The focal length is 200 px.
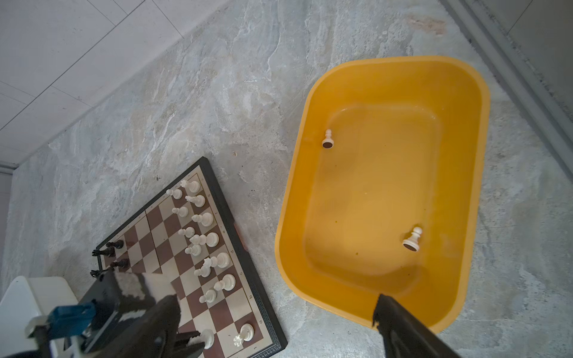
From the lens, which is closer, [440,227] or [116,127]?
[440,227]

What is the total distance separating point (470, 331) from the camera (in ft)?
0.656

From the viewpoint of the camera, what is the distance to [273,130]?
0.323 metres

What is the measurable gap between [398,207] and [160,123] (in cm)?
45.9

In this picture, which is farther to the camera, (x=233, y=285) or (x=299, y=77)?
(x=299, y=77)

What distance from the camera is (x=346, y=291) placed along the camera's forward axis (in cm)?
22.9

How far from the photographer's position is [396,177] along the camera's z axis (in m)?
0.245

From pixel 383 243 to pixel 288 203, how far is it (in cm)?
12.3

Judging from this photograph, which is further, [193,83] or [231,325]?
[193,83]

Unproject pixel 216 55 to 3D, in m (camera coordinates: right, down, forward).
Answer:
(-0.120, -0.258, 0.402)

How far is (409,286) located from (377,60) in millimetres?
234

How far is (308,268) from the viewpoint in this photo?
0.261 m

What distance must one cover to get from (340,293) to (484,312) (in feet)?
0.455

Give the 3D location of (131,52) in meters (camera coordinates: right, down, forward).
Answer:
(-0.340, -0.312, 0.475)

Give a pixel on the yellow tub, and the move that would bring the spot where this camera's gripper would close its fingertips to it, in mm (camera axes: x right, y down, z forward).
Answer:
[465,92], offset (182, -140, 98)

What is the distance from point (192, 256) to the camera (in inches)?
12.43

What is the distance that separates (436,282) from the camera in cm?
19.4

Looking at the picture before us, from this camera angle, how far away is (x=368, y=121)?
0.270 metres
